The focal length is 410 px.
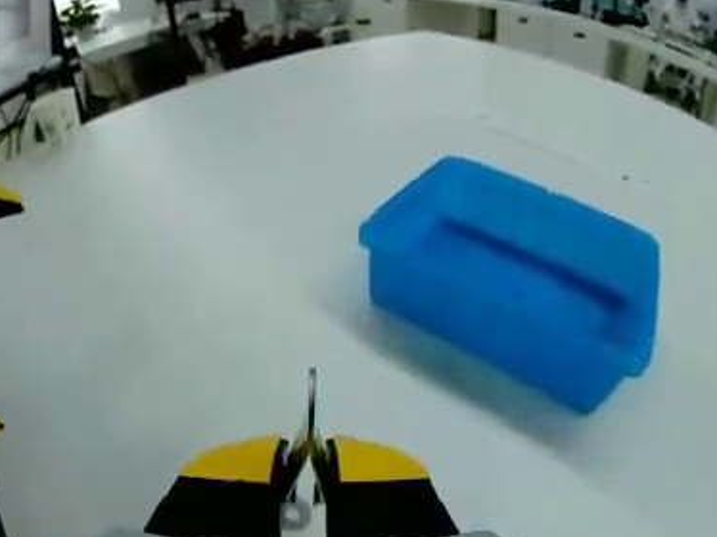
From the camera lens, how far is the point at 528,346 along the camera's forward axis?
7.36 inches

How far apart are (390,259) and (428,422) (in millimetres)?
86

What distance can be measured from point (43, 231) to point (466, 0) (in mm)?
3200

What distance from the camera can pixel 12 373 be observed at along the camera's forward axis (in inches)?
7.25

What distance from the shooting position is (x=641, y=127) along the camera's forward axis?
51.6 cm

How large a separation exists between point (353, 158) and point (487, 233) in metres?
0.164

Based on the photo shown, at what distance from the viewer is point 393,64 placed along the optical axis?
0.684m

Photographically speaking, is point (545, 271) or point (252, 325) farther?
point (545, 271)

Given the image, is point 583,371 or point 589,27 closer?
point 583,371

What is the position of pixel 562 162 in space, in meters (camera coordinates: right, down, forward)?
(0.230, -0.112, 0.399)

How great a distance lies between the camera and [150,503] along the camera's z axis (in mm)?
146

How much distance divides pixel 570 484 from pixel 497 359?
0.262ft

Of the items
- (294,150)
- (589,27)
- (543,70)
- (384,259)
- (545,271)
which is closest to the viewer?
(384,259)

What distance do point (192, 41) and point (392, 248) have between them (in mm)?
2235

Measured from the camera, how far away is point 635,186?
367 mm

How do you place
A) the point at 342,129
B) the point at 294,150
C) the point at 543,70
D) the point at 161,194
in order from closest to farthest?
the point at 161,194
the point at 294,150
the point at 342,129
the point at 543,70

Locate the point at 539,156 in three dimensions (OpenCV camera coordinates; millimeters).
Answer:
(204, -119, 405)

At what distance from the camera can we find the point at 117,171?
0.381m

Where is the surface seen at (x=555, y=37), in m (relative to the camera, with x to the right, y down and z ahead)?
(1.273, -1.376, 1.997)

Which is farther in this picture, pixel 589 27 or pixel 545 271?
pixel 589 27

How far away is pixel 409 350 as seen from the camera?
222 mm

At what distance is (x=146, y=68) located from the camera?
2079 millimetres

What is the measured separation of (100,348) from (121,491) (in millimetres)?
98
